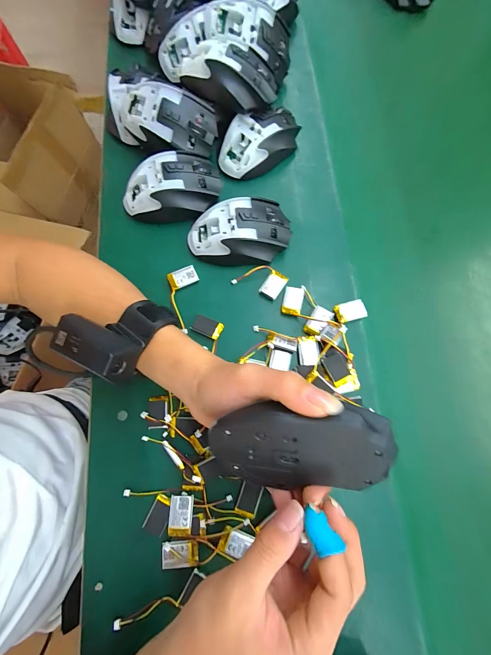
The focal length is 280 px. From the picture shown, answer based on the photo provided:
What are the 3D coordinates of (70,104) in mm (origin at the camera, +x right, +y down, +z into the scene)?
(-546, -698, 923)

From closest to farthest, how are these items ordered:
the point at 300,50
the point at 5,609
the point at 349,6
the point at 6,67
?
the point at 5,609, the point at 300,50, the point at 349,6, the point at 6,67

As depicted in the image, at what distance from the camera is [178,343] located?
0.746 ft

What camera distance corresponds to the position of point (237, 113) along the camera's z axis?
1.145 ft

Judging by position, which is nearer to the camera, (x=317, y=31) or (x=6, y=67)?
(x=317, y=31)

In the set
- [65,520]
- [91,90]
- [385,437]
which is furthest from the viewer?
[91,90]

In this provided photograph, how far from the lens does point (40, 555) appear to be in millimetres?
271

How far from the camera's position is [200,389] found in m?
0.205

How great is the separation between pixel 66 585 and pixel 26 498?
0.126m

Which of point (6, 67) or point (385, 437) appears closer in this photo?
point (385, 437)

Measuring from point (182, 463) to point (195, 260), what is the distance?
220 mm

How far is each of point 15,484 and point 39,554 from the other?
0.075 m

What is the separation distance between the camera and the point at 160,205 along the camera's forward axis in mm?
329

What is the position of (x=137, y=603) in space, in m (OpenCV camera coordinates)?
(-0.094, 0.242, 0.235)

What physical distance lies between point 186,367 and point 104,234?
0.256 m

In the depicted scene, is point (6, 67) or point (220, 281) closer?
point (220, 281)

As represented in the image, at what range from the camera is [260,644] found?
0.142 meters

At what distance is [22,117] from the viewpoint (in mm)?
1014

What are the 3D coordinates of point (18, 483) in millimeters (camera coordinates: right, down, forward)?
(-220, 152, 269)

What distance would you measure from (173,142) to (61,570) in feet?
1.634

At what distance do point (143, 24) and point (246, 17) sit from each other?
0.579 feet

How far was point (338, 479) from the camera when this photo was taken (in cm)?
17.7

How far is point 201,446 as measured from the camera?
0.844ft
